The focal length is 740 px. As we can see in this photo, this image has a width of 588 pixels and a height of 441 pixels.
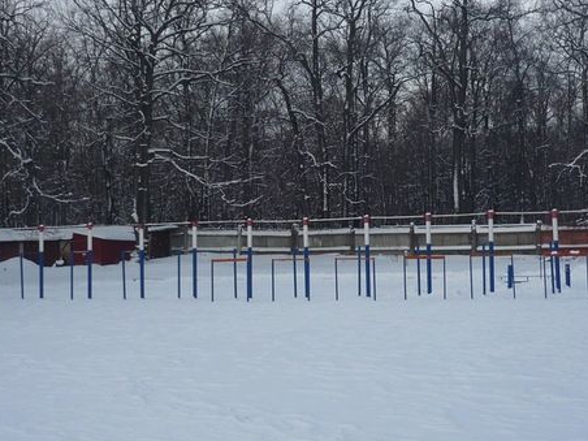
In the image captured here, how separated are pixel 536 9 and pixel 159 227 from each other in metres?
20.0

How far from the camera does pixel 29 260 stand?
93.0ft

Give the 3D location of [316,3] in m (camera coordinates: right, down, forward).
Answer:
(1.07, -10.26, 34.79)

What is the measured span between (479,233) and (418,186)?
818 inches

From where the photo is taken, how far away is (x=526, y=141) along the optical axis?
151ft

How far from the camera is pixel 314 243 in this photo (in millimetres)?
30293

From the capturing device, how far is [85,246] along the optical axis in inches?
1120

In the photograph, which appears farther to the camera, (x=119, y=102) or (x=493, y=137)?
(x=493, y=137)

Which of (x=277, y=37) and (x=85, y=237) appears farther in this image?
(x=277, y=37)

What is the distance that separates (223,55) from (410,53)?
12.1 metres

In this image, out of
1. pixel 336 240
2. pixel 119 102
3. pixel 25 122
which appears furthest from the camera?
pixel 119 102

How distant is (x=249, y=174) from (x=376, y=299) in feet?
68.4

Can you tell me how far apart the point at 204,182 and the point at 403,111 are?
69.0 ft

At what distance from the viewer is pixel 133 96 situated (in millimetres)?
32309

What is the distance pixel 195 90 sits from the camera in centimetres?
3718

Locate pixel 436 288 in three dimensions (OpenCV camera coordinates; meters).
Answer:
(3.99, 1.89, 20.87)

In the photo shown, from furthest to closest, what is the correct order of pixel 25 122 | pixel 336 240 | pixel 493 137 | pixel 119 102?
pixel 493 137, pixel 119 102, pixel 336 240, pixel 25 122

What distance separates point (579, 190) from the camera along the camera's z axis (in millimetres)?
45950

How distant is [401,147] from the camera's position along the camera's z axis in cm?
4732

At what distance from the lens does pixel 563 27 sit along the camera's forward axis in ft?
122

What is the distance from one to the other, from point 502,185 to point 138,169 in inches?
981

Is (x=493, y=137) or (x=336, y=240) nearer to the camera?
(x=336, y=240)

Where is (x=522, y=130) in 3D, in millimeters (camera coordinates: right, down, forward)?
(13182, -5189, 42929)
